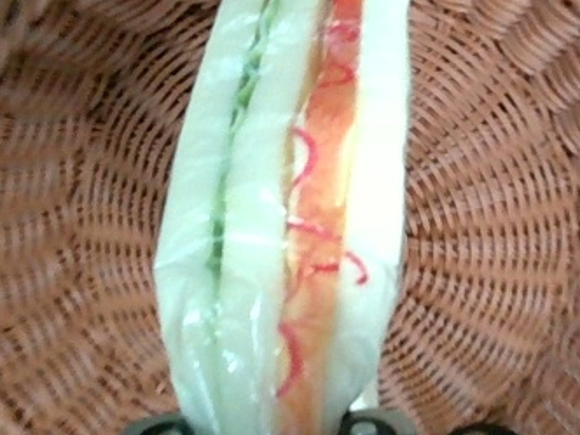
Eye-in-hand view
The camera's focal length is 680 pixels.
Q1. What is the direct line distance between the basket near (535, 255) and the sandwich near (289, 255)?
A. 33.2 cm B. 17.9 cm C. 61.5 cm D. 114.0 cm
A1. B. 17.9 cm

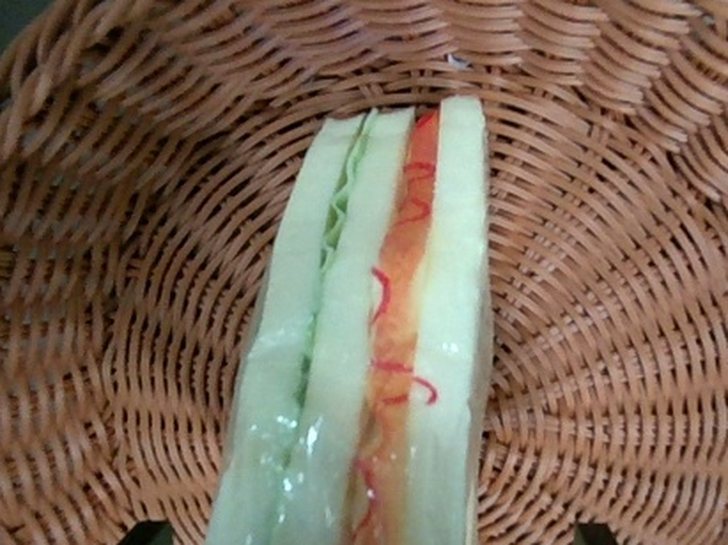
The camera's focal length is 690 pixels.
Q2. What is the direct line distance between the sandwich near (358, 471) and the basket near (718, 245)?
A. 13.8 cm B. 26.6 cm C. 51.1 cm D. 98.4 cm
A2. A. 13.8 cm

